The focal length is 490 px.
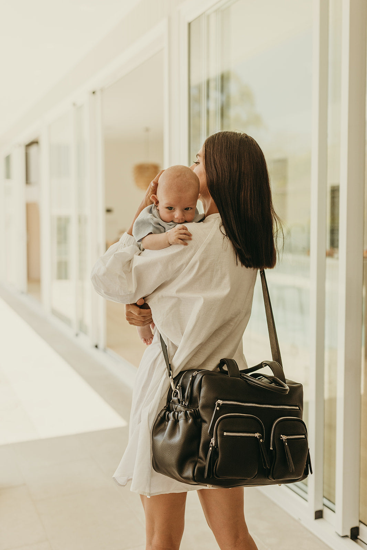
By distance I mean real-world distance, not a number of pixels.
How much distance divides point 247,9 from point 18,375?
3.23 metres

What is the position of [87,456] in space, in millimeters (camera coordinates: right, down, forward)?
(-519, 986, 2654)

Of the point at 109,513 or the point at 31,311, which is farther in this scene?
the point at 31,311

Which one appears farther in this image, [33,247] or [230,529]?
[33,247]

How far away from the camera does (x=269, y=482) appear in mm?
1056

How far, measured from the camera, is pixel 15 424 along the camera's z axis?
3072 mm

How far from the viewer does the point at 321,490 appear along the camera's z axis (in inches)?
77.9

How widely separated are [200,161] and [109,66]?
3.35 m

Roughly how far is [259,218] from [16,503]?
1.81 metres

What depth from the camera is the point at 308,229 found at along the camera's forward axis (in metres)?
2.12

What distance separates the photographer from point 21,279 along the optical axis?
8.95 m

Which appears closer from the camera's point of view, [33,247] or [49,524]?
[49,524]

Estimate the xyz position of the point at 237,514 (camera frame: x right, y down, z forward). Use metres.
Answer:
(0.13, 0.58, 1.19)

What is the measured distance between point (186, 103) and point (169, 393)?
2213 mm

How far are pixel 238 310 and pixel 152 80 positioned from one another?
17.6ft

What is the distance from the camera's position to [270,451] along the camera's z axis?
3.39ft

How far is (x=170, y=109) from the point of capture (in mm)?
3092

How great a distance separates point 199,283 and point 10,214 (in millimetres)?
9700

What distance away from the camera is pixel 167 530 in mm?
1148

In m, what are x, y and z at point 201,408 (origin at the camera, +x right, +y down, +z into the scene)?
(0.04, 0.28, 1.02)

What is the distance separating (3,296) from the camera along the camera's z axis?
8805 mm

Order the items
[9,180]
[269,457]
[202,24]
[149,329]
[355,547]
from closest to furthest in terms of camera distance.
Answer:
[269,457] → [149,329] → [355,547] → [202,24] → [9,180]

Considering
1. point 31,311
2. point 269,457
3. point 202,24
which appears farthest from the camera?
point 31,311
